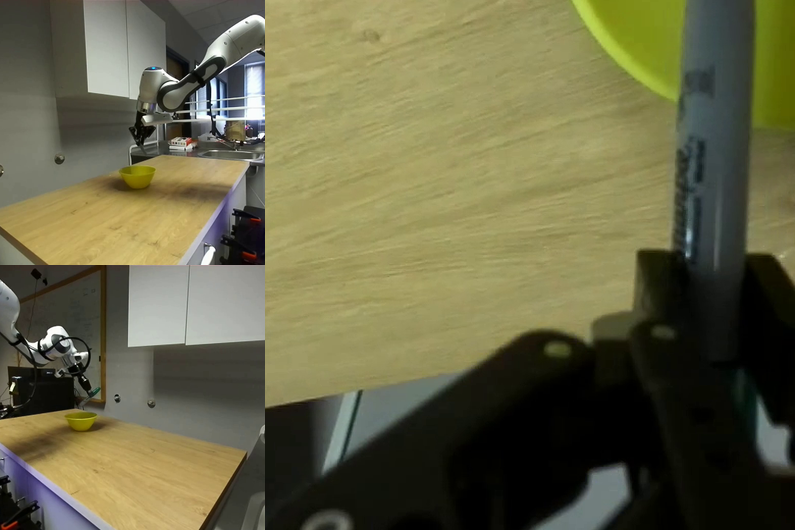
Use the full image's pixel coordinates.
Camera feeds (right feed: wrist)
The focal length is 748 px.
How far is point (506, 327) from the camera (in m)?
0.490
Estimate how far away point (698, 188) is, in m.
0.157
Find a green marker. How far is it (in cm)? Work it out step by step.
Pixel: (718, 89)
Edges: (677, 152), (748, 155)
Size in the image = sqrt((748 - 677)^2 + (155 - 152)^2) = 71 px
True size ≈ 1.5 cm
Depth = focal length * true size / size in the image = 748 * 1.5 / 71 = 15.8 cm
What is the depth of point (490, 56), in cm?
35.0
